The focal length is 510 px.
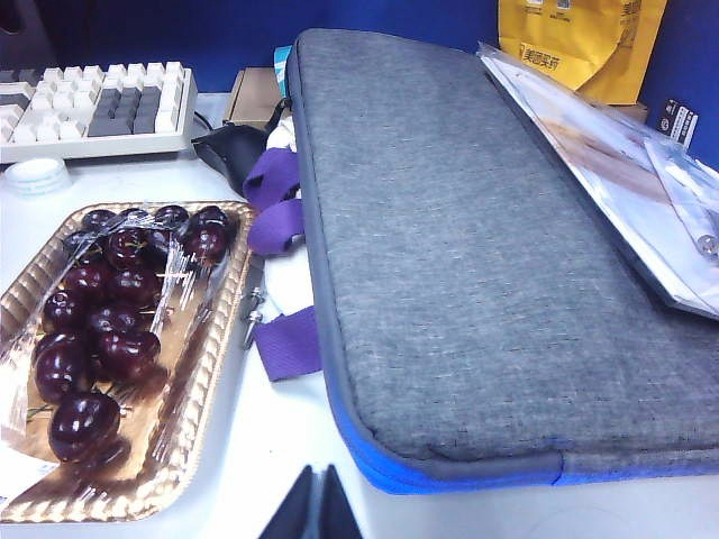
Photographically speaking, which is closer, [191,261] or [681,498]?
[681,498]

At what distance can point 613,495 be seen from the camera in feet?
0.76

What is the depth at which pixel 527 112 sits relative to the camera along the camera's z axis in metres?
0.36

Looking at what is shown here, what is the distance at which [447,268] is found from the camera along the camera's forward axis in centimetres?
24.7

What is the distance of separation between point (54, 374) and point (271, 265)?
0.438 ft

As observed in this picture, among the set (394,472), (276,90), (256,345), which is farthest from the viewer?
(276,90)

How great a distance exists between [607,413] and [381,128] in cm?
22.9

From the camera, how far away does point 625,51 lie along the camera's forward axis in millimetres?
502

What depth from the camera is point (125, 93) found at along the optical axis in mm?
496

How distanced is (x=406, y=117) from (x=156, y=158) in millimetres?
264

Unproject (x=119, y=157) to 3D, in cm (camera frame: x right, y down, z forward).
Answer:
(-23.5, -10.5, 49.0)

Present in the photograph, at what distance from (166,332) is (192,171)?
0.735 ft

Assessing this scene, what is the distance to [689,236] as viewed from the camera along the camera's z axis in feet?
0.89

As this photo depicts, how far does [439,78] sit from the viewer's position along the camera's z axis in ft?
1.33

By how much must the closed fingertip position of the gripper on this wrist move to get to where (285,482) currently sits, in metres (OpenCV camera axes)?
(-0.028, 0.061, 0.139)

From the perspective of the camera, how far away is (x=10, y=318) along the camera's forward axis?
29.6cm

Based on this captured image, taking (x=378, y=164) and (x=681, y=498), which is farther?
(x=378, y=164)

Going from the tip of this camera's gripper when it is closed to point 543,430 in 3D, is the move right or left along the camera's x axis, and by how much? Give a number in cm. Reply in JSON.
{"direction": "right", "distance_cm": 7.1}

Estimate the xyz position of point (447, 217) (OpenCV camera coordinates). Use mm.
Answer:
(45, -28, 280)

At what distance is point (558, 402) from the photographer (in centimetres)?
18.8

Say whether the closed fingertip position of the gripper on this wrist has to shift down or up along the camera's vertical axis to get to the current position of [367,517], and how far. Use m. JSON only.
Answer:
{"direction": "down", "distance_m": 0.071}

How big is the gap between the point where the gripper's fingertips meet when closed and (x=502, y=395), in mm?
111

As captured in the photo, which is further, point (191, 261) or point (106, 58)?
point (106, 58)

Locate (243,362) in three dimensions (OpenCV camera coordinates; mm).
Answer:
(-70, 54, 291)

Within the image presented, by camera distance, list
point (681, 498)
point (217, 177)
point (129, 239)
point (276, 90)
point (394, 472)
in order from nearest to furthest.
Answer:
point (394, 472) < point (681, 498) < point (129, 239) < point (217, 177) < point (276, 90)

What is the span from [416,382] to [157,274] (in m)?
0.21

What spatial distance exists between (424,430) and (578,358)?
0.242ft
